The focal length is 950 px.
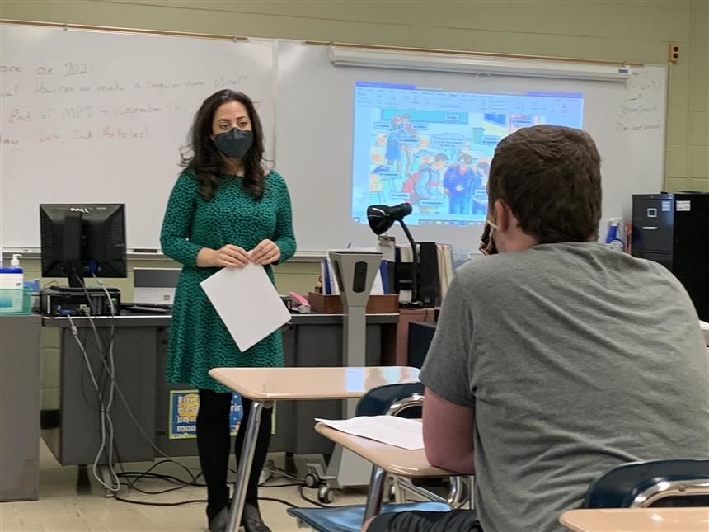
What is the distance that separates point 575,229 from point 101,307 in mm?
2909

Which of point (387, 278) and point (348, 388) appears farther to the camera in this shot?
point (387, 278)

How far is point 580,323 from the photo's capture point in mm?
1442

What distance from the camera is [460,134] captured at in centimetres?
570

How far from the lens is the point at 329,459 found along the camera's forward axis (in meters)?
4.37

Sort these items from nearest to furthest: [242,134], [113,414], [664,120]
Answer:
[242,134] → [113,414] → [664,120]

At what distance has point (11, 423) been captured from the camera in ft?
12.4

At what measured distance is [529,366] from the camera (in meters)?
1.45

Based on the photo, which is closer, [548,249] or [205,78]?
[548,249]

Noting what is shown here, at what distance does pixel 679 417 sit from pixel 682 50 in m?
5.19

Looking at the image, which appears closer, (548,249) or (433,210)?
(548,249)

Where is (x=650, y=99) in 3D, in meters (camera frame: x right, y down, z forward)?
(1.86, -1.05, 6.00)

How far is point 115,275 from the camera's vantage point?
4.10 m

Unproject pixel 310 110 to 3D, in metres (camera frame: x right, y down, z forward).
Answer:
(-0.25, -0.89, 5.42)

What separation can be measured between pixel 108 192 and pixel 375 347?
1.74m

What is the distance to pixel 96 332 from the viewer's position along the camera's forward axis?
4.03 metres

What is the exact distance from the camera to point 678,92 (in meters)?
6.08

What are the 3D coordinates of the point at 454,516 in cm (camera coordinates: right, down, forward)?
(18, 45, 172)

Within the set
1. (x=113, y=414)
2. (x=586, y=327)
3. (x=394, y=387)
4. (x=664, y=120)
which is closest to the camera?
(x=586, y=327)

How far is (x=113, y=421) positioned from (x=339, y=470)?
980mm

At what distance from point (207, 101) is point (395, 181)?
236cm

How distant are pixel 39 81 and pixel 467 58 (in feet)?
8.00

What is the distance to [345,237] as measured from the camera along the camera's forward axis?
5.52 metres
